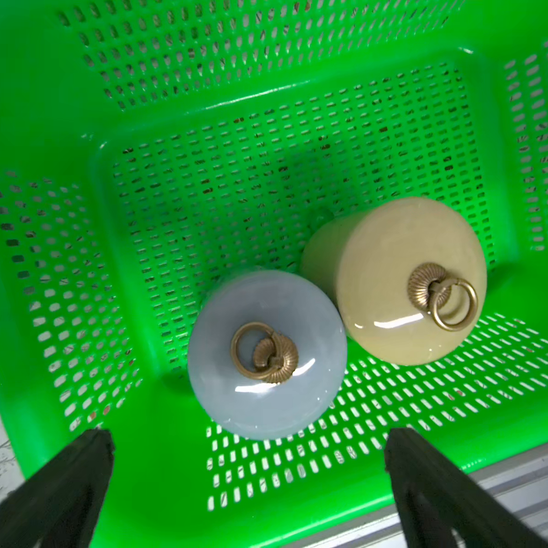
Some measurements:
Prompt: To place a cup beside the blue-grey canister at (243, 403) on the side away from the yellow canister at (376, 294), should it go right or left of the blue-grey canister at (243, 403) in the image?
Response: left

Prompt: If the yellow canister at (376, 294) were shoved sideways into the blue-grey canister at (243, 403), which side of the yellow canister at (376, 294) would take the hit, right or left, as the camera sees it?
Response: left

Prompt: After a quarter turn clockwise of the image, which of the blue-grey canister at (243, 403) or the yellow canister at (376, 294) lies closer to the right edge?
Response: the yellow canister

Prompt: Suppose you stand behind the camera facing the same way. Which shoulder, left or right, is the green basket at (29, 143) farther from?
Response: right

